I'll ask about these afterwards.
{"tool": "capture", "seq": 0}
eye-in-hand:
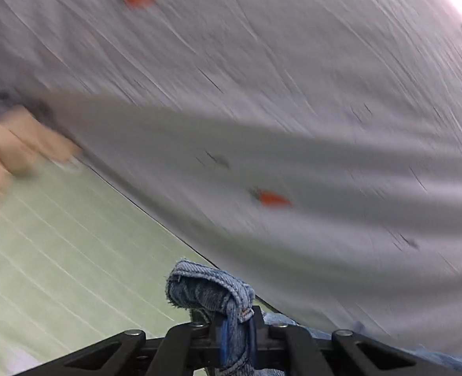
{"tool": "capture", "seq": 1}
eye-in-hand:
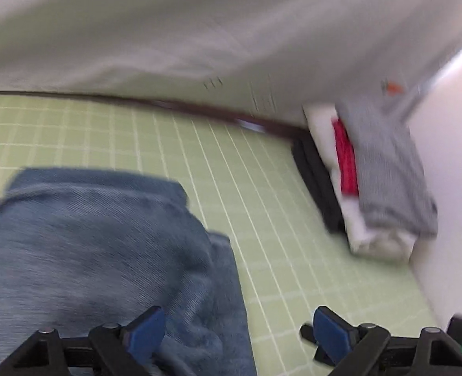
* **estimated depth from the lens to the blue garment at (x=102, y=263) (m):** 0.167
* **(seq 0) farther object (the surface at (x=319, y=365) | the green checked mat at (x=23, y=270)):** green checked mat at (x=23, y=270)
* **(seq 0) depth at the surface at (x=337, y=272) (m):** 0.538
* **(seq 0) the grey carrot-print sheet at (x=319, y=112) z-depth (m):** 0.457
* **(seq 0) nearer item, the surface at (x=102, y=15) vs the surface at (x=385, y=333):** surface at (x=102, y=15)
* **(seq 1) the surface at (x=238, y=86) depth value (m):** 0.499
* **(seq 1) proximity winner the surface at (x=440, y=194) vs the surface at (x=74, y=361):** surface at (x=74, y=361)
